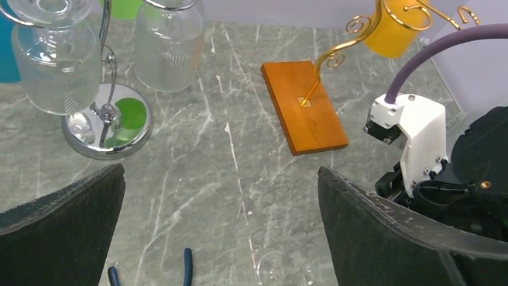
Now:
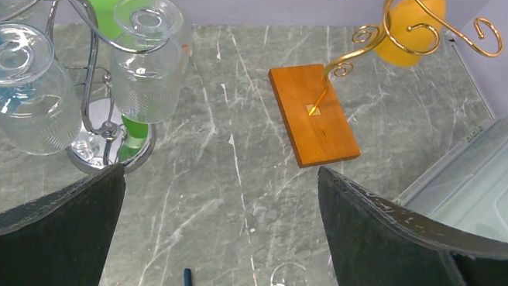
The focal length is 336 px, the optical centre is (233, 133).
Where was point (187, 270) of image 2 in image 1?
[188, 251]
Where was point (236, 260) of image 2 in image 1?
[235, 241]
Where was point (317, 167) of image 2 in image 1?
[309, 156]
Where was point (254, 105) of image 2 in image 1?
[248, 97]
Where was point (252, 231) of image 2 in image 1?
[250, 214]
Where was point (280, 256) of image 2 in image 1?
[277, 237]
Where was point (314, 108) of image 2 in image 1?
[305, 100]
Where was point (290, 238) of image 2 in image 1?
[285, 220]
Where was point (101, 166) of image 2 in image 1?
[99, 150]
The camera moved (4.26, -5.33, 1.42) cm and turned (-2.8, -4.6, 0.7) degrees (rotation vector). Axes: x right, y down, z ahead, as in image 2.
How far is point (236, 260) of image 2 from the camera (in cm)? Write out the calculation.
Same point in image 1: (235, 241)
Lens distortion: small
With the camera's turn undone = (235, 241) rotated by (2.8, 4.6, -0.7) degrees = (263, 223)
Parallax in y = 223 - 260 = -37 px
Pixels from centre = 223 - 133 = 90 px
Depth = (focal length × move down - pixels from centre × move ahead) / parallax = (336 × (-5.33) - 90 × 1.42) / (-37) = (-1790.88 - 127.8) / (-37) = -1918.68 / (-37) = 51.9 cm
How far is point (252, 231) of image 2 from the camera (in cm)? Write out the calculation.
Same point in image 1: (250, 214)
Lens distortion: small
With the camera's turn undone = (250, 214) rotated by (2.8, 4.6, -0.7) degrees = (278, 197)
Parallax in y = 197 - 231 = -34 px
Pixels from centre = 197 - 133 = 64 px
Depth = (focal length × move down - pixels from centre × move ahead) / parallax = (336 × (-5.33) - 64 × 1.42) / (-34) = (-1790.88 - 90.88) / (-34) = -1881.76 / (-34) = 55.3 cm
